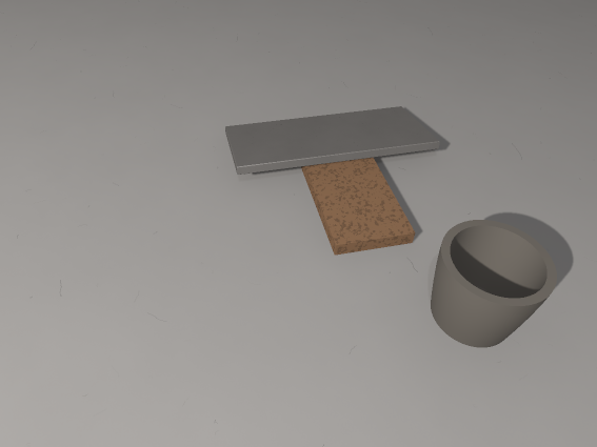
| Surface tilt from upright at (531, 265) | 5 degrees |
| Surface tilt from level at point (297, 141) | 10 degrees |
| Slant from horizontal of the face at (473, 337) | 82 degrees |
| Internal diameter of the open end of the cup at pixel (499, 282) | 48 millimetres |
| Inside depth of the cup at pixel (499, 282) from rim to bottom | 46 millimetres |
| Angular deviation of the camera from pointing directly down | 43 degrees |
